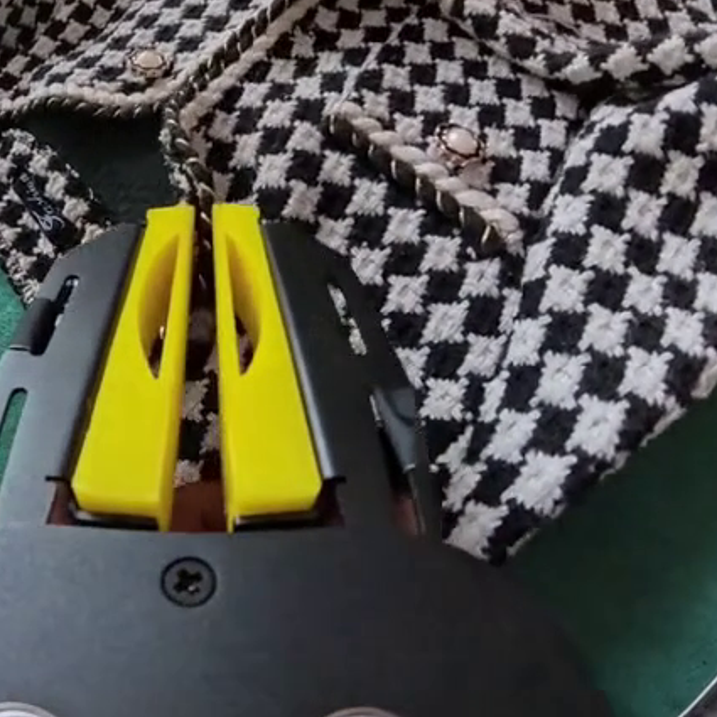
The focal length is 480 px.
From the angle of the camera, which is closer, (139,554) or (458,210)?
(139,554)

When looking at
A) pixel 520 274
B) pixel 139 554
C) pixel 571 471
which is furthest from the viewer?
pixel 520 274

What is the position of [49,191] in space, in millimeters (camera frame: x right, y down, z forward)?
(-162, -84, 204)

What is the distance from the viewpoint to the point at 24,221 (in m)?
0.21

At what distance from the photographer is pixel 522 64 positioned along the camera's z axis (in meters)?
0.21

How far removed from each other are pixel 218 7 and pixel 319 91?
0.314ft

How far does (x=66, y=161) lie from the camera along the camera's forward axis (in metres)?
0.21

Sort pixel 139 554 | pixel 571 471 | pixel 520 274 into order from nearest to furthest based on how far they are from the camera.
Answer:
pixel 139 554
pixel 571 471
pixel 520 274

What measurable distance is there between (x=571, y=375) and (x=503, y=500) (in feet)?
0.15

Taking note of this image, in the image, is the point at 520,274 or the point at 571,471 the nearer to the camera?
the point at 571,471

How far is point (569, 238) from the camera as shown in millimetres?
175

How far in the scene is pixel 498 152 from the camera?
211mm

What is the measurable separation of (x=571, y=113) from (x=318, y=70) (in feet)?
0.44

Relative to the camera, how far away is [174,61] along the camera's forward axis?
0.696ft

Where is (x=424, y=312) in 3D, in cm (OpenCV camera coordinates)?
(2.8, -1.8, 20.4)

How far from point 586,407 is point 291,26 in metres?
0.23

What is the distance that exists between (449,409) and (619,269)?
83 millimetres

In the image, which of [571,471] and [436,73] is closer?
[571,471]

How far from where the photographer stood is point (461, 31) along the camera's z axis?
8.74 inches

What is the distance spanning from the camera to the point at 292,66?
0.21 metres

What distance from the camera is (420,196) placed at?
20.6 cm

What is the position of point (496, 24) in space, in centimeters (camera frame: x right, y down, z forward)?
(8.2, -15.8, 20.2)
